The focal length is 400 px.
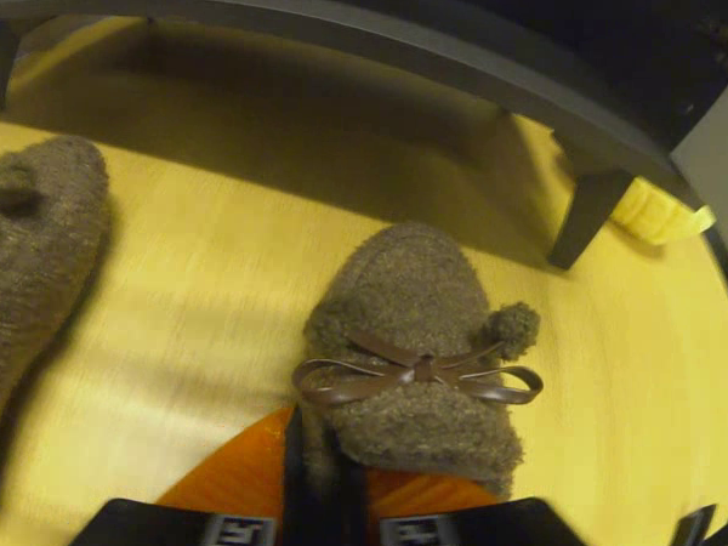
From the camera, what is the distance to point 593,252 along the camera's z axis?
0.303 metres

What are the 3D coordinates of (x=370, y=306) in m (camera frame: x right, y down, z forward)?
(0.003, 0.014, 0.142)

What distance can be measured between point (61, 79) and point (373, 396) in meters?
0.355

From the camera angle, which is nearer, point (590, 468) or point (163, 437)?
point (163, 437)

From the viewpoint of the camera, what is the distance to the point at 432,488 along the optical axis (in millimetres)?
91

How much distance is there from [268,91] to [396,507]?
315 mm

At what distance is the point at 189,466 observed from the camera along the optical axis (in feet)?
0.423

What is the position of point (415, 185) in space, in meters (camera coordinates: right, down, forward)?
(0.037, -0.070, 0.265)

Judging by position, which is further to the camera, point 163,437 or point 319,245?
point 319,245

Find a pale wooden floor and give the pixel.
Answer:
(226, 291)

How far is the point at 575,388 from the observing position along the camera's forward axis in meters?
0.216

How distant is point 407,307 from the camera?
14.3 cm

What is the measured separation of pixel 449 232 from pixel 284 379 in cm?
15.2

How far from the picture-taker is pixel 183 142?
8.55 inches

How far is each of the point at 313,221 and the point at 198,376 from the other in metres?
0.116

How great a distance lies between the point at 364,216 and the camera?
0.762 ft

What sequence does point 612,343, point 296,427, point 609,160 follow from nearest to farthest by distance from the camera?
point 296,427 → point 609,160 → point 612,343

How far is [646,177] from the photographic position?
0.163m
